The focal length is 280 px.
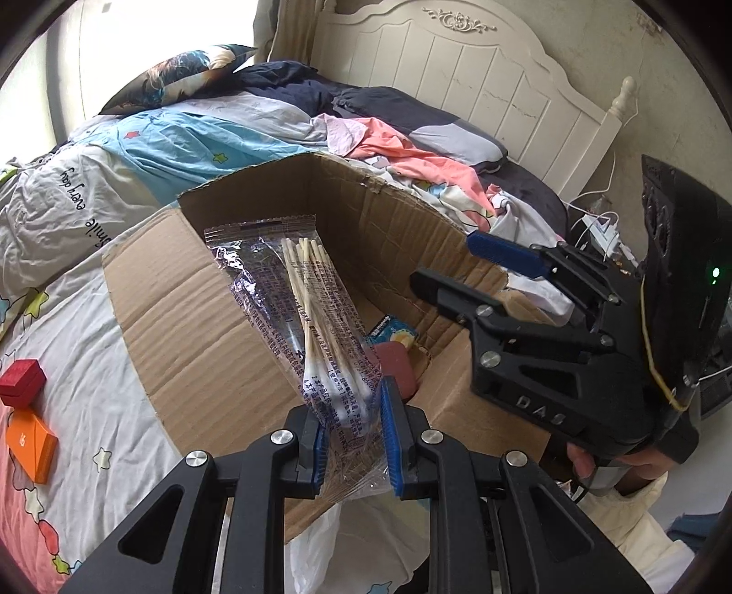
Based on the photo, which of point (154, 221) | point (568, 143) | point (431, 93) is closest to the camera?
point (154, 221)

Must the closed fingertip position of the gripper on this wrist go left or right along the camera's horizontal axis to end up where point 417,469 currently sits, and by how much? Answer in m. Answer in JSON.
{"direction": "right", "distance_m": 0.018}

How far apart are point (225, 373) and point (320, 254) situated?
0.079 meters

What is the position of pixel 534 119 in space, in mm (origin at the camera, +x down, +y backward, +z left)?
(-727, -706, -672)

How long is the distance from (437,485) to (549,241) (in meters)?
0.542

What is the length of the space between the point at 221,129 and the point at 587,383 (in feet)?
2.061

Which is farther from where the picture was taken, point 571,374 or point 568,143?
point 568,143

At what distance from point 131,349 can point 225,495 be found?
0.111 metres

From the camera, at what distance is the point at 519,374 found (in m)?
0.087

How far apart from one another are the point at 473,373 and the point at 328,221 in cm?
27.0

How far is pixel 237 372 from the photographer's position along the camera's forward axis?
12.6 centimetres

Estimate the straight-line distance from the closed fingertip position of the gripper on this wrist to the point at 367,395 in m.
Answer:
0.021

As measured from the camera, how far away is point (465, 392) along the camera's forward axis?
0.141 metres

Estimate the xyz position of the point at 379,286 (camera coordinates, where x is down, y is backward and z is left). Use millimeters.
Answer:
(-32, -334, -29)

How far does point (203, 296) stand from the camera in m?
0.145

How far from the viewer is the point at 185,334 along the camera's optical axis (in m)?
0.131

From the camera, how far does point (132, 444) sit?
0.199m

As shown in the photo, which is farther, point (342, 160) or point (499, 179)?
point (499, 179)

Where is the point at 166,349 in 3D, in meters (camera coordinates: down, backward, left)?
(0.019, -0.125, 0.101)

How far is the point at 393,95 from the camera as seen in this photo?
0.820 metres

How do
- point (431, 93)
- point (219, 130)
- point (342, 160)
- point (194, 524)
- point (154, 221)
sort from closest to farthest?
point (194, 524)
point (154, 221)
point (342, 160)
point (219, 130)
point (431, 93)

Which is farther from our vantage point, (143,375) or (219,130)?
(219,130)

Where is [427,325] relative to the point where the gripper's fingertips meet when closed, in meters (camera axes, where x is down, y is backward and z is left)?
(-0.022, -0.181, -0.081)

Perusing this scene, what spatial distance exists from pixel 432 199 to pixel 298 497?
21.26 inches

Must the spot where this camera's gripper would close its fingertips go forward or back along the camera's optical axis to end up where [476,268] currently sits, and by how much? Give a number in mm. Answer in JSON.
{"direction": "forward", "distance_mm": 98}

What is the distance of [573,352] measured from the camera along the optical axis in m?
0.093

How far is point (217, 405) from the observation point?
0.116 meters
